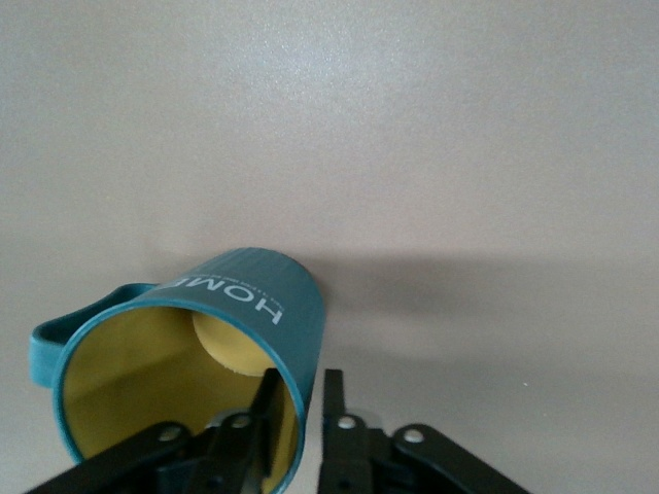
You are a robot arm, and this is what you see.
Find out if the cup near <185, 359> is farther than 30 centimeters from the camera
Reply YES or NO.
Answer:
NO
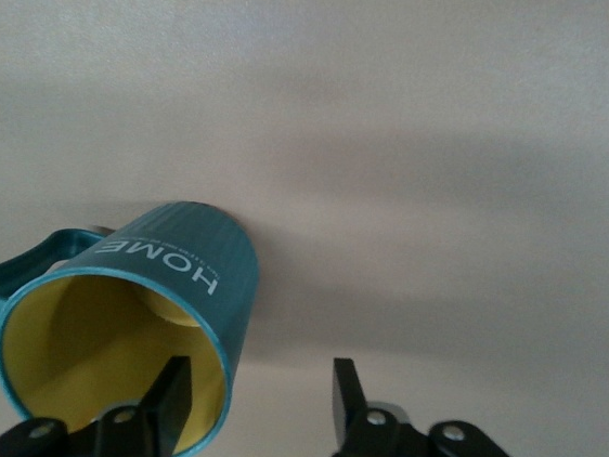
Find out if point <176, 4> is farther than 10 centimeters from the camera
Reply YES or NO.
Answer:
YES
